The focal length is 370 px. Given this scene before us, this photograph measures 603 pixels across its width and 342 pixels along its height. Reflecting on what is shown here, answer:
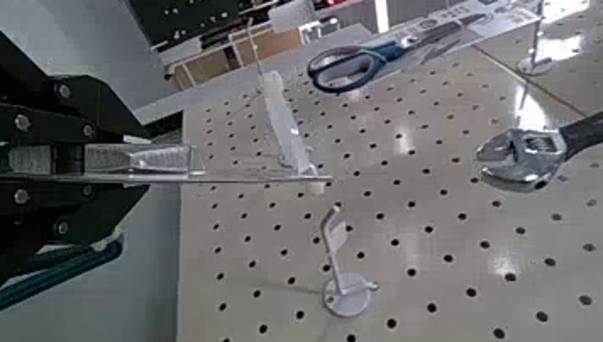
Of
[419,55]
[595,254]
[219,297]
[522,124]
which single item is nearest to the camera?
[595,254]

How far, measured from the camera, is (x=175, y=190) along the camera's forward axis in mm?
472

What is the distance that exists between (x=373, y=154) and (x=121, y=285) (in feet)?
0.967

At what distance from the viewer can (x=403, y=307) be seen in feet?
0.833

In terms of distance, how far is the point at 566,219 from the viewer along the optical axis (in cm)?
26.8

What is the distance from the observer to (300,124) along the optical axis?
0.442m

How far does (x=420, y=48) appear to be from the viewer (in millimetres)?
330

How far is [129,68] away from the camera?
3677mm

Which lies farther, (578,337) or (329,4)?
(329,4)

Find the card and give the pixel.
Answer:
[227, 165]

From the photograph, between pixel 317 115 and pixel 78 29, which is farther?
pixel 78 29

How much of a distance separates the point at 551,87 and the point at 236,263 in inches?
14.19

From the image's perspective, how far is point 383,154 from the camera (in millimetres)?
367

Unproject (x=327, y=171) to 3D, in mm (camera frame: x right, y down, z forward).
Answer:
(26, 1, 371)

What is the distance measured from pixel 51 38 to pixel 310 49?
2.527m

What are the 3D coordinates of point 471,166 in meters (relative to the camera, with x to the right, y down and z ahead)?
(0.151, -0.004, 0.326)

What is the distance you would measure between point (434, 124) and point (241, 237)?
0.225m

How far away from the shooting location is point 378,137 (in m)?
0.387
